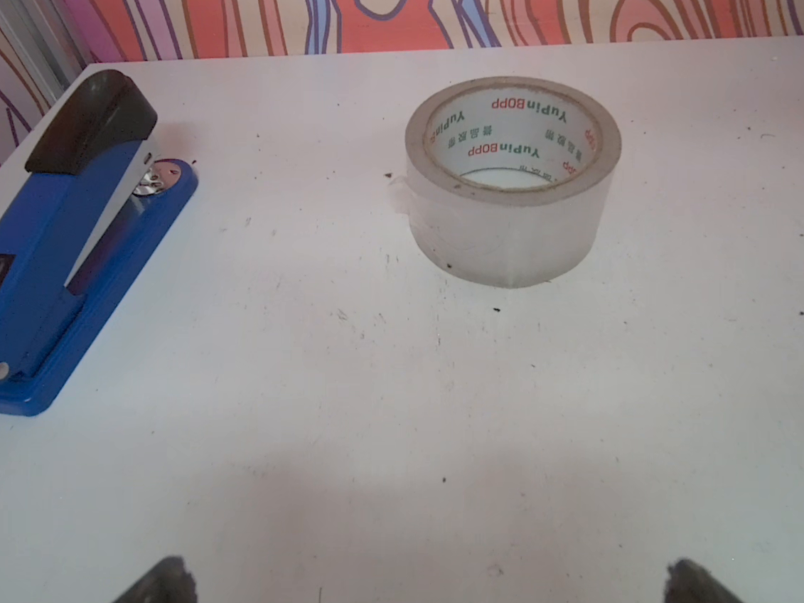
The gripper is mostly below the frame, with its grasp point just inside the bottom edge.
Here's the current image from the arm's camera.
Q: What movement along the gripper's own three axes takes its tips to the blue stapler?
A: 5.9 inches to the left / 0.9 inches up / 5.0 inches forward
